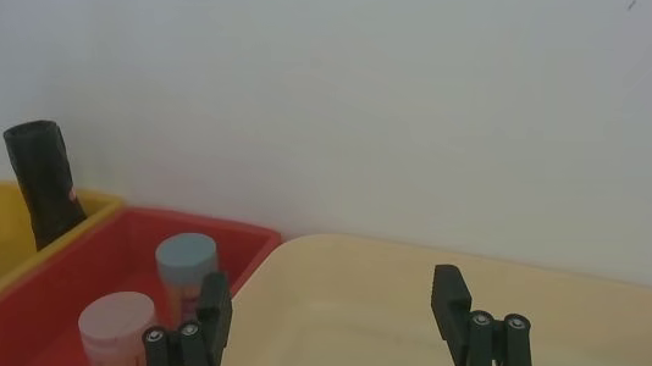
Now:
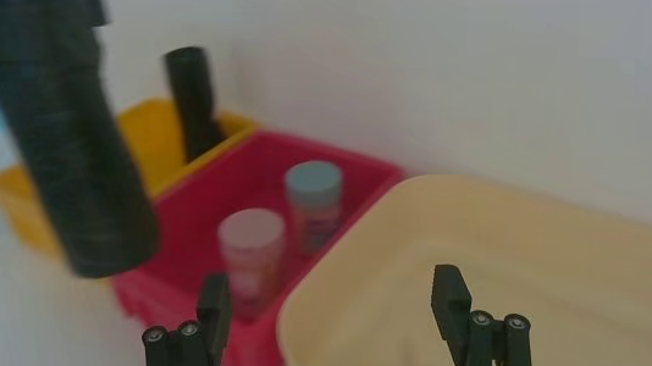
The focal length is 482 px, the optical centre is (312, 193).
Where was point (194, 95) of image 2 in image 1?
[45, 173]
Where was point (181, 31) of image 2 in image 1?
[28, 105]
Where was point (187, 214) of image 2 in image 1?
[40, 308]
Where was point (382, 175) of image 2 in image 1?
[261, 241]
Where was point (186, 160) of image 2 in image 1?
[38, 247]
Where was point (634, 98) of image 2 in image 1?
[480, 147]
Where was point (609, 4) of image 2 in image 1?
[448, 65]
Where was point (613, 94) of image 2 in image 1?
[463, 145]
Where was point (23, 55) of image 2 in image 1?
out of view
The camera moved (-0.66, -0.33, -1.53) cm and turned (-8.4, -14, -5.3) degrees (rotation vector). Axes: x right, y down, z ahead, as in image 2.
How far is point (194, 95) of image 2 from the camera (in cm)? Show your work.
Match in image 1: (45, 173)
Lens distortion: small
Corrected for the turn = (45, 173) rotated by (8.4, 14, 5.3) degrees = (185, 89)
Shift in x = 185 - 194 = -9 px, too small to triangulate
Estimated depth ≈ 49.1 cm
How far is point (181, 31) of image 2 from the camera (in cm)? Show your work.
Match in image 1: (28, 105)
Lens distortion: small
Corrected for the turn = (28, 105) rotated by (8.4, 14, 5.3) degrees = (173, 23)
Shift in x = 173 - 181 = -8 px, too small to triangulate
Estimated depth ≈ 56.3 cm
